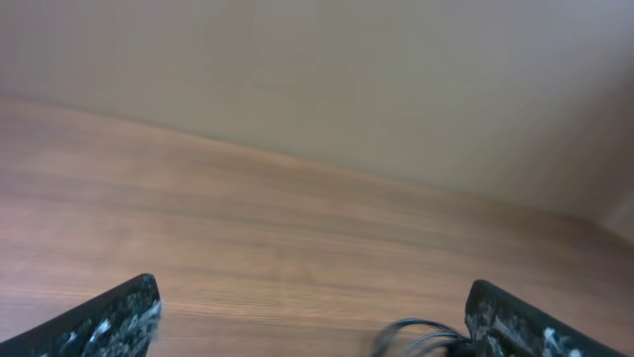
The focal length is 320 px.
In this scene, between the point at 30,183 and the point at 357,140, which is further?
the point at 357,140

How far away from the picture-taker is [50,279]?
269mm

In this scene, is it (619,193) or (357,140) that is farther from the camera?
(619,193)

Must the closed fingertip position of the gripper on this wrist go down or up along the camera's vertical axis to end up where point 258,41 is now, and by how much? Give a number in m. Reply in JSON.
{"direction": "up", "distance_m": 0.266}

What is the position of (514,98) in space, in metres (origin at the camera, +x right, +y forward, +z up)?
(0.408, 0.662, 0.167)

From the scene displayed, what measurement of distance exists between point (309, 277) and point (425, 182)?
1.516 feet

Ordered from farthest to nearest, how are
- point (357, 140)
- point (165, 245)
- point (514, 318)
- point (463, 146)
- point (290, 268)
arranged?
point (463, 146)
point (357, 140)
point (290, 268)
point (165, 245)
point (514, 318)

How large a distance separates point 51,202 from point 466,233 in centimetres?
61.3

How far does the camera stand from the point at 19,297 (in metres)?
0.250

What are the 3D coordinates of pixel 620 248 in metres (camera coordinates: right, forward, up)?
(0.728, 0.765, -0.167)

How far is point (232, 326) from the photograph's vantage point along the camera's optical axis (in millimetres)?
284

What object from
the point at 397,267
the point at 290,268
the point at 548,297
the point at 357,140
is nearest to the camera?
the point at 290,268

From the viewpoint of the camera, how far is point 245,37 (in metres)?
0.532

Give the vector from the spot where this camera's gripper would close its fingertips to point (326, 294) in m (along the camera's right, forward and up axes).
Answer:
(0.010, 0.257, -0.092)

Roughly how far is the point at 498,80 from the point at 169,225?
64.6 centimetres

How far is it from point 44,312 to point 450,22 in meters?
0.671

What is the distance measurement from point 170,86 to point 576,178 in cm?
94.8

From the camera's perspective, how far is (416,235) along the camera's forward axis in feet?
1.712

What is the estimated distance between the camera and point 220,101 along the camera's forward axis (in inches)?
22.84

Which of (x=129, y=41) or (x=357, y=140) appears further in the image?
(x=357, y=140)

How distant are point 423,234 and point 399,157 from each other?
0.213m

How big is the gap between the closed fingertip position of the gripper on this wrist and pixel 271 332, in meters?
0.226

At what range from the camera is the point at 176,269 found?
0.320m

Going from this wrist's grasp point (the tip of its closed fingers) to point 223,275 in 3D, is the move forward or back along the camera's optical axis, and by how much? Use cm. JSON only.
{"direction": "forward", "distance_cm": 23.7}

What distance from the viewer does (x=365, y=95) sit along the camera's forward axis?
24.18 inches

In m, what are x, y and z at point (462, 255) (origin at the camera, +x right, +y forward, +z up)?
(0.231, 0.514, -0.122)

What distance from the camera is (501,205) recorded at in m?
0.769
